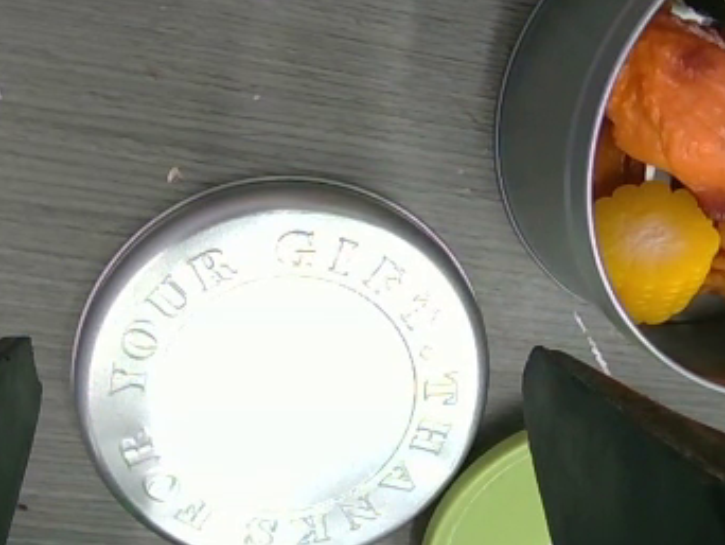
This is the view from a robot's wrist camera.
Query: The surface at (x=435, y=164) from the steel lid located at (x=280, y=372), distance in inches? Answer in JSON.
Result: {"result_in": 3.2}
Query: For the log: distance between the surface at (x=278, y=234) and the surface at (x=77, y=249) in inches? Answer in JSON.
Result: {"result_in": 2.5}
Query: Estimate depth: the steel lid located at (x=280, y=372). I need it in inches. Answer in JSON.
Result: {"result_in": 10.2}
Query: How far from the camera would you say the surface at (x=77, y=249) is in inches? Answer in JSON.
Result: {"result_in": 9.8}
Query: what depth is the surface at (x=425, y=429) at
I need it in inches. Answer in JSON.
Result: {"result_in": 10.8}
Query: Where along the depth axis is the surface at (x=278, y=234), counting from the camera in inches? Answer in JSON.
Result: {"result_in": 9.6}
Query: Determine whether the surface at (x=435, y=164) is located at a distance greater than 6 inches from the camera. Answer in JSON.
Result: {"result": true}
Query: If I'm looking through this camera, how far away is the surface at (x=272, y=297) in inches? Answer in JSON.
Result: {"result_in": 9.8}
